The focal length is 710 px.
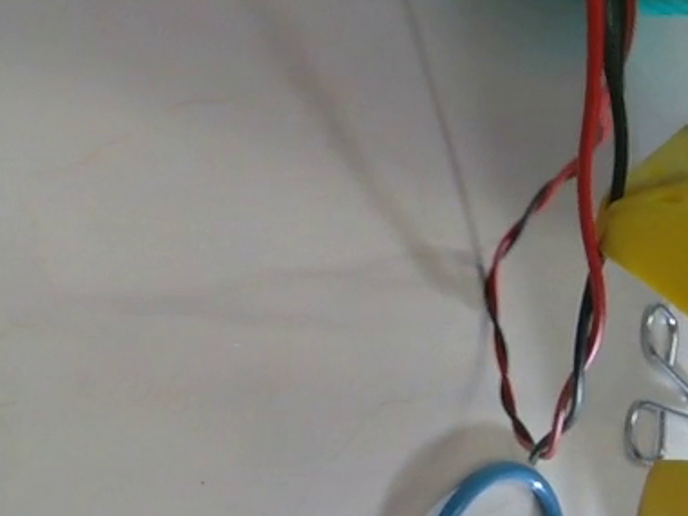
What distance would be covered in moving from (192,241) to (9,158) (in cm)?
6.7

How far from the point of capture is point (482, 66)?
36.4cm

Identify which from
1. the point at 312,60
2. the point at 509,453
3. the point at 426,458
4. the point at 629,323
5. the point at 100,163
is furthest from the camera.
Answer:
the point at 629,323

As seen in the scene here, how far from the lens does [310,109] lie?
0.285m

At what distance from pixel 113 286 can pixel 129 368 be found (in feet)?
0.090

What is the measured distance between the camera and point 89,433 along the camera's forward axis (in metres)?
0.221

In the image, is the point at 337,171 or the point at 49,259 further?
the point at 337,171

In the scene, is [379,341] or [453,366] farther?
[453,366]

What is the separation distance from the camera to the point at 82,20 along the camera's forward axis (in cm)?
21.9

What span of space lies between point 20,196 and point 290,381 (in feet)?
0.403

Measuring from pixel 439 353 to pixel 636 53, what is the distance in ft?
0.902

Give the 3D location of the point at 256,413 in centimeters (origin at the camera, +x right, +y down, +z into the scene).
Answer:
(-3.3, 5.8, 26.6)

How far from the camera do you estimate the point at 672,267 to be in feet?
0.556

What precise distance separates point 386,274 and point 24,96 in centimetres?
16.7

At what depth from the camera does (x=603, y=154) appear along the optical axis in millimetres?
443

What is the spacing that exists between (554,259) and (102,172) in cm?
27.1

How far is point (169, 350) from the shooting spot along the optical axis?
241 millimetres

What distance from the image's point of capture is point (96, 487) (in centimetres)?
22.3

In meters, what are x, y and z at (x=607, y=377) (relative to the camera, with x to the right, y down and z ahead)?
(0.161, 0.073, 0.448)

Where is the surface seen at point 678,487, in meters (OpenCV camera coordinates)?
(0.040, 0.028, 0.089)

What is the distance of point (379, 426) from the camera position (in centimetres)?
31.0

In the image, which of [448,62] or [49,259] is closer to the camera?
[49,259]

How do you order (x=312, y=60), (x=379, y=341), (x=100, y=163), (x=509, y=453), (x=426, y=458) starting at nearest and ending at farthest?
(x=100, y=163) < (x=312, y=60) < (x=379, y=341) < (x=426, y=458) < (x=509, y=453)
